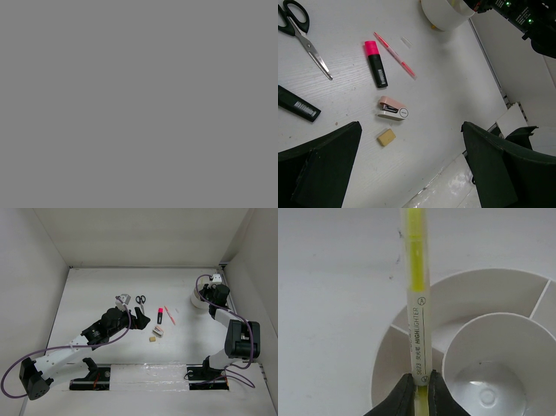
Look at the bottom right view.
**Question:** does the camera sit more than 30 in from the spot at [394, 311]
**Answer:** no

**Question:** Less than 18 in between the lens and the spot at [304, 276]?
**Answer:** yes

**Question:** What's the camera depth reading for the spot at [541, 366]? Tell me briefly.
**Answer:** Along the camera's viewing axis, the spot at [541, 366] is 6.4 in out.

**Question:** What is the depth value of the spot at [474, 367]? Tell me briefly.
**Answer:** The range from the camera to the spot at [474, 367] is 9.0 in.

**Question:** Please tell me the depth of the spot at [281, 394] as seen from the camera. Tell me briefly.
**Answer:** From where the picture was taken, the spot at [281, 394] is about 10.7 in away.

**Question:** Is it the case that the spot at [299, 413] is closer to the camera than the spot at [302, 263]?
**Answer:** yes

